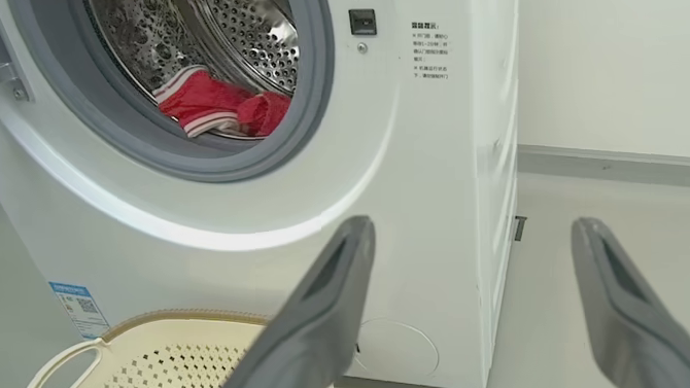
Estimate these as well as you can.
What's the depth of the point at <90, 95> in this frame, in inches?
23.0 inches
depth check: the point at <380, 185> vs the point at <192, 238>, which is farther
the point at <192, 238>
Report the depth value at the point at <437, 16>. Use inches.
15.1 inches
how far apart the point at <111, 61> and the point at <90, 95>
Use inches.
2.6 inches
